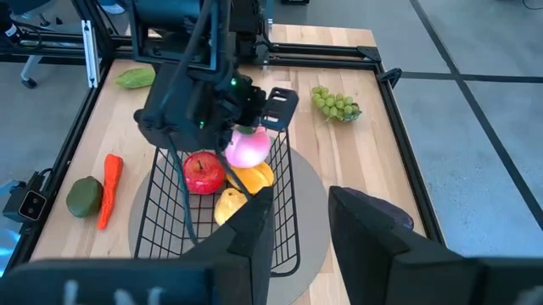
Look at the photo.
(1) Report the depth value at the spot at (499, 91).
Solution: In camera coordinates, the spot at (499, 91) has a depth of 206.7 cm.
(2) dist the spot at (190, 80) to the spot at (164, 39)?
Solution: As the crow flies, the spot at (190, 80) to the spot at (164, 39) is 4.6 cm.
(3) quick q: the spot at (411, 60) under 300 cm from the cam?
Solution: yes
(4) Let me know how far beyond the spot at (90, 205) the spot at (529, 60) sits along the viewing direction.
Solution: How much farther the spot at (529, 60) is than the spot at (90, 205) from the camera: 183.1 cm.
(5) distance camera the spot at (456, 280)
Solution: The estimated depth of the spot at (456, 280) from the camera is 4.2 cm.
